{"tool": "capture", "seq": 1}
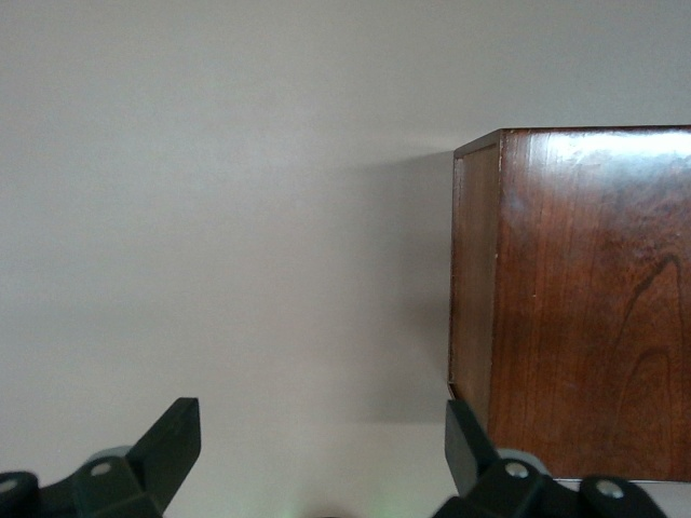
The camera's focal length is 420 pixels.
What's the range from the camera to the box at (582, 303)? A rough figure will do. ~15 inches.
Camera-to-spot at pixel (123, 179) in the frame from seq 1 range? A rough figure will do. ~24 inches.
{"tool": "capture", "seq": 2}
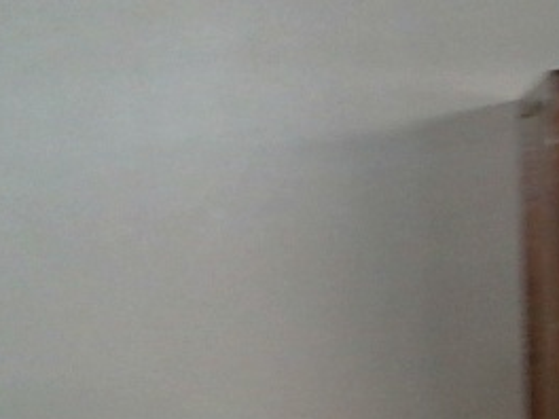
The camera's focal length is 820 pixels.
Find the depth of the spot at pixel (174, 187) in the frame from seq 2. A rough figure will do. ~24 inches.
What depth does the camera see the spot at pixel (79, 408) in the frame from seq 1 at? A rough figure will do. ~27 inches.
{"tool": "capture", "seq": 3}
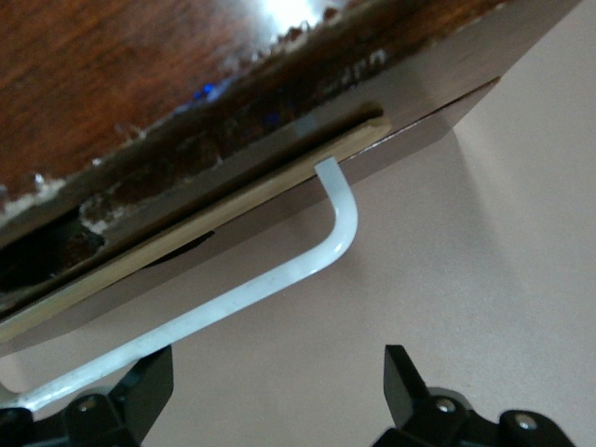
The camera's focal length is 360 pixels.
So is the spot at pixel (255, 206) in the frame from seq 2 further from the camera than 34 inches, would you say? No.
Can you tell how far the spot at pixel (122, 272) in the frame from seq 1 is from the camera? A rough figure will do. ~25 inches.
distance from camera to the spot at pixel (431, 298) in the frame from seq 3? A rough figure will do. ~10 inches.
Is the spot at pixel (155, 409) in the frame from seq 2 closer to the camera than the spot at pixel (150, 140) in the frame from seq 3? No.
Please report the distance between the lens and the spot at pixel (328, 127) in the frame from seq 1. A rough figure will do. ~23 inches.
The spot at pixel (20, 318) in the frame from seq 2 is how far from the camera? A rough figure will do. ~26 inches.
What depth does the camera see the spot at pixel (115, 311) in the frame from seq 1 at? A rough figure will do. ~25 inches.
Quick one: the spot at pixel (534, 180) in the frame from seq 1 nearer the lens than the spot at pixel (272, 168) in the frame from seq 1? Yes.
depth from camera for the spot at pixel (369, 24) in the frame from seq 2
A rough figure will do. ~23 inches.
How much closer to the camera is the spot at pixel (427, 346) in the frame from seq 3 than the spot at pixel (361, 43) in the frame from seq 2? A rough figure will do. 13 inches.
